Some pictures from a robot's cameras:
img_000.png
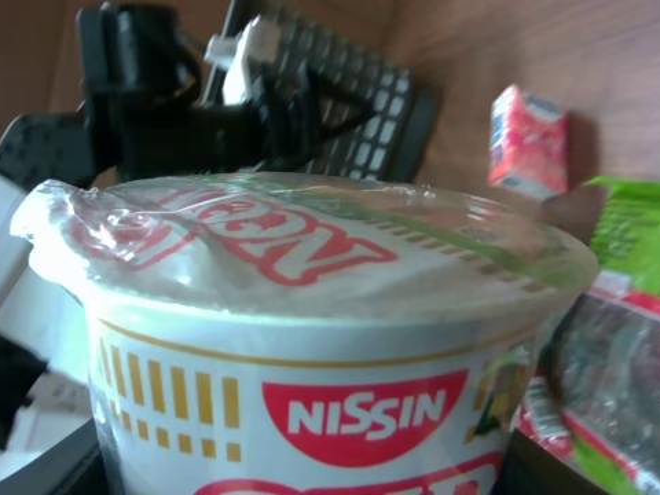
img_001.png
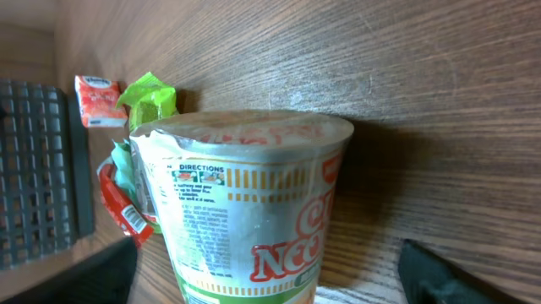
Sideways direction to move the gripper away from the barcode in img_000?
Left.
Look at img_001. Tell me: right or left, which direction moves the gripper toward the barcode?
Left.
